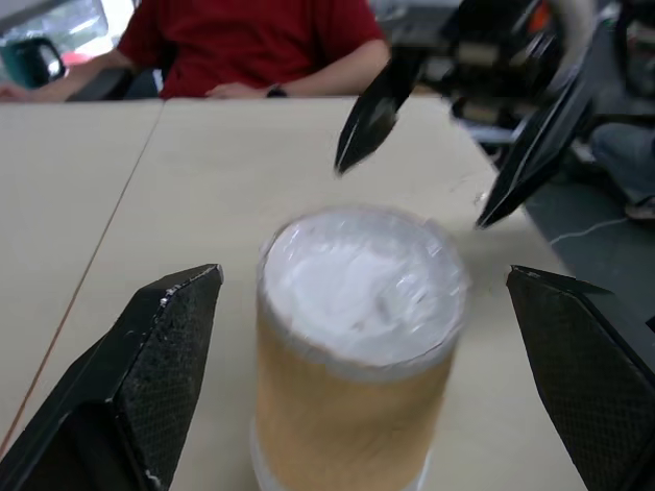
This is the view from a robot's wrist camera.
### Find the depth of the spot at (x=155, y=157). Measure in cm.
44.6 centimeters.

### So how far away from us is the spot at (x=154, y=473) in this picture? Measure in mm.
64 millimeters.

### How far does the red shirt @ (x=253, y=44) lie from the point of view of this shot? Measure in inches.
32.3 inches.

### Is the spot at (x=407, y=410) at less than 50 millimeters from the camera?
No.

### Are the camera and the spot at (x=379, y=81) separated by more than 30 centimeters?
No.

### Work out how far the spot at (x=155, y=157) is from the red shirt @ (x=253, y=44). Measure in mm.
486 millimeters.

